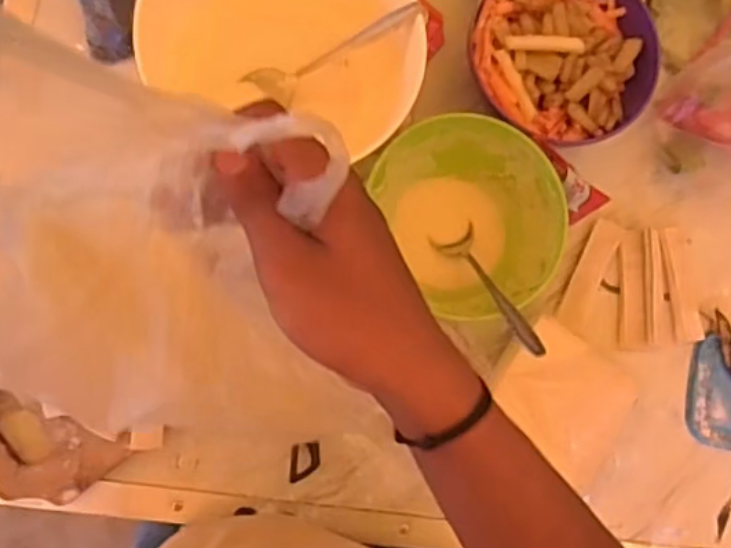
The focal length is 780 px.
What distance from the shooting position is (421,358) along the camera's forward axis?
11.49 inches

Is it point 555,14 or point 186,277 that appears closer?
point 186,277

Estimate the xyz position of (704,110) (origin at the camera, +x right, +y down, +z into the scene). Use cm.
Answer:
(27.0, -13.0, 61.6)

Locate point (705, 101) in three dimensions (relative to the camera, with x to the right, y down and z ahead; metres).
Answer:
(0.270, -0.137, 0.613)

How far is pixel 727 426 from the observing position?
2.087 ft

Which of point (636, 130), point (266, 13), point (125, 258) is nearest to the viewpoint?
point (125, 258)

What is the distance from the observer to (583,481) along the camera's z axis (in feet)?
1.876

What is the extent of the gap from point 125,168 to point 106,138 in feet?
0.058

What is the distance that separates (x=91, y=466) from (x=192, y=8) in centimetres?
33.9

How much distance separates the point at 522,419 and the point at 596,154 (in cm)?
24.0

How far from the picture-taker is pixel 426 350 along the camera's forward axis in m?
0.292

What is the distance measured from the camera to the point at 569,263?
64.7 cm

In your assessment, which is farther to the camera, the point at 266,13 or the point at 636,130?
the point at 636,130

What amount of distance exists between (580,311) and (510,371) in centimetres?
9.2

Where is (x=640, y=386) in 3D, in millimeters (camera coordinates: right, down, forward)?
(224, 92, 627)

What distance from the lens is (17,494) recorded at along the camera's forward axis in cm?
56.6

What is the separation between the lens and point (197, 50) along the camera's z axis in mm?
594

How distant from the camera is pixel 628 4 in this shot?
2.061 ft

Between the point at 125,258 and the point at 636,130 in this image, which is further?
the point at 636,130

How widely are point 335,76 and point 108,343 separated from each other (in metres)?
0.348

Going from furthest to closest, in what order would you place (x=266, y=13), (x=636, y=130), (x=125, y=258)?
1. (x=636, y=130)
2. (x=266, y=13)
3. (x=125, y=258)

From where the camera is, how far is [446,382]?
11.61 inches

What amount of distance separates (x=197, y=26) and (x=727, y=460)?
0.546m
